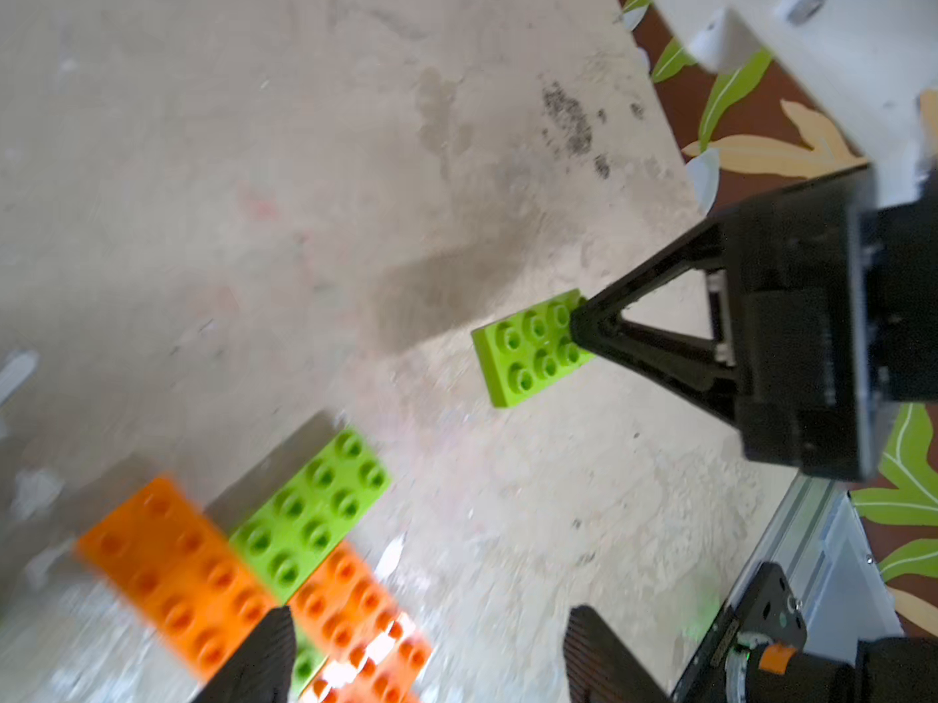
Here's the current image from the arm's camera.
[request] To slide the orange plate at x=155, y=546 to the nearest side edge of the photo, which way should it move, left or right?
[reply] left
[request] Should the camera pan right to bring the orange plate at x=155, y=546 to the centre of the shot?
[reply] no
